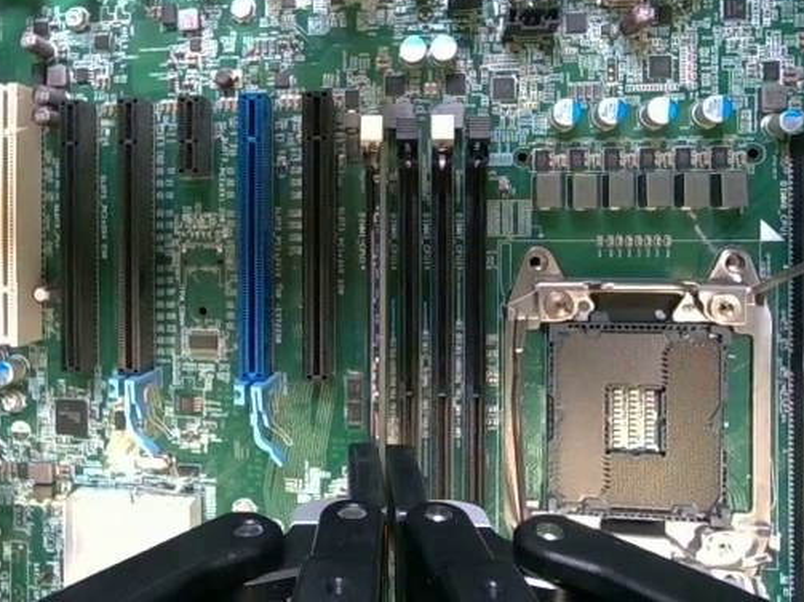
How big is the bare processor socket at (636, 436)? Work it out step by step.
Actual size ≈ 5.7 cm
Opposite edges: (636, 326), (636, 513)
Size in the image = 513 - 326 = 187 px
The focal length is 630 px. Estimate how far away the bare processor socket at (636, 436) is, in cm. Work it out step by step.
Depth = focal length · actual size / size in the image = 630 · 5.7 / 187 = 19.2 cm
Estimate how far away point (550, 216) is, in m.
0.19
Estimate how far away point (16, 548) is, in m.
0.22
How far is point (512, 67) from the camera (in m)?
0.20
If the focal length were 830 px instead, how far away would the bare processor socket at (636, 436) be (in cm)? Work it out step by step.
Depth = focal length · actual size / size in the image = 830 · 5.7 / 187 = 25.3 cm
